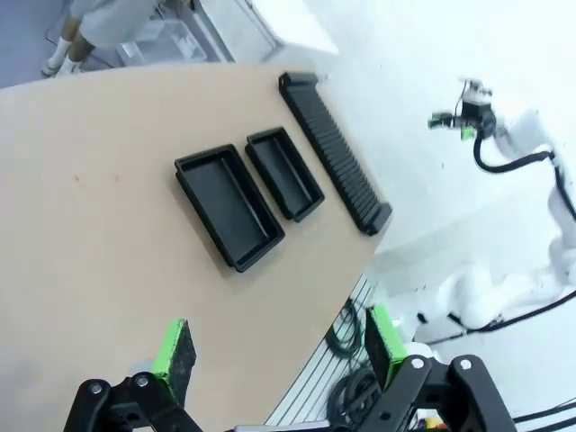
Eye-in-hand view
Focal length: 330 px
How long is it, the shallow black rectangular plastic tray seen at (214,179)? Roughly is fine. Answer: 19 cm.
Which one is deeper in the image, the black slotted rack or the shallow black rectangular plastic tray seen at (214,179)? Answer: The black slotted rack.
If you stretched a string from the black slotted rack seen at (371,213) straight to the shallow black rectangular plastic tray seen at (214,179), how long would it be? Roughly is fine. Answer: 49 cm.
